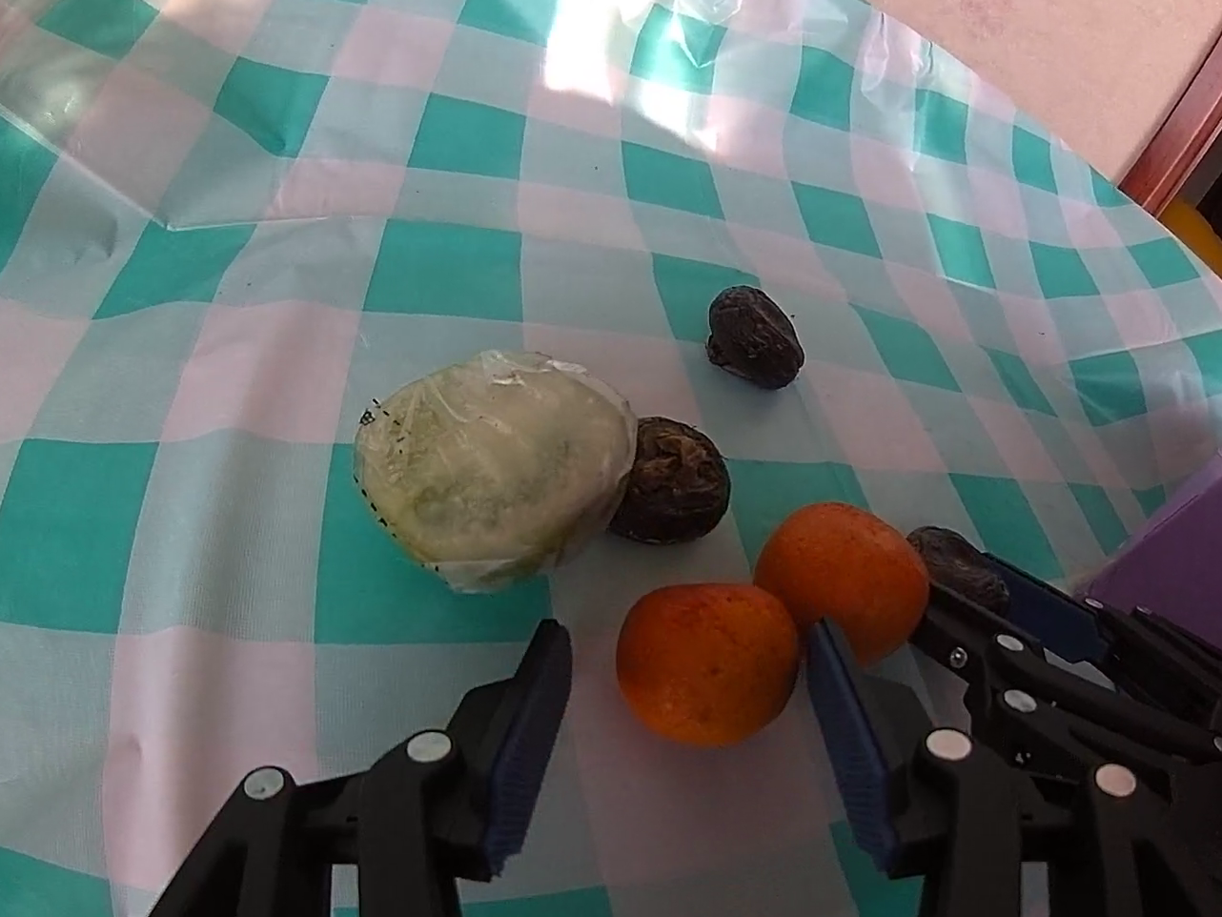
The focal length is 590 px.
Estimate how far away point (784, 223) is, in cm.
31.8
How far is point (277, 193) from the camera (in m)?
0.182
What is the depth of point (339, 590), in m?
0.115
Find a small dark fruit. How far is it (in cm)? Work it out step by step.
Location: (681, 484)
Edges: (661, 544), (693, 427)
Span in pixels = sqrt((693 - 661)^2 + (544 - 427)^2) = 121 px
Actual span: about 3.2 cm
Depth = focal length * actual span / span in pixels = 590 * 3.2 / 121 = 15.6 cm
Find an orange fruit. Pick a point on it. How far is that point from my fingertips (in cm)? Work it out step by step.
Where the fingertips would meet: pixel (690, 642), depth: about 13.1 cm
Orange fruit: pixel (706, 661), depth: about 10.4 cm
Ahead = object depth - fingertip depth = 10.4 - 13.1 = -2.7 cm
Right of the fingertips: about 0.3 cm
Down from the fingertips: about -0.4 cm
Total distance = sqrt(ahead^2 + right^2 + down^2) = sqrt((-2.7)^2 + 0.3^2 + (-0.4)^2) = 2.7 cm
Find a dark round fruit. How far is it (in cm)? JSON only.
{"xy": [956, 566], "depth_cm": 16.1}
